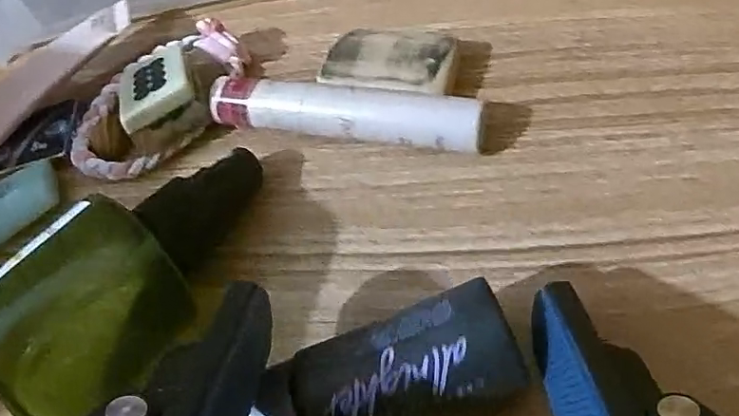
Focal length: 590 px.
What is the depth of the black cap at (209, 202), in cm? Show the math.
Real size ≈ 1.8 cm
Opposite edges: (188, 176), (231, 230)
Size in pixels = √((231 − 188)² + (230 − 176)²) = 69 px
Distance from the camera = focal length × real size ÷ size in pixels = 590 × 1.8 ÷ 69 = 15.4 cm
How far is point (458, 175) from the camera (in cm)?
15.8
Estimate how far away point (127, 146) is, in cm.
18.1
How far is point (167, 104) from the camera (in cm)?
16.7
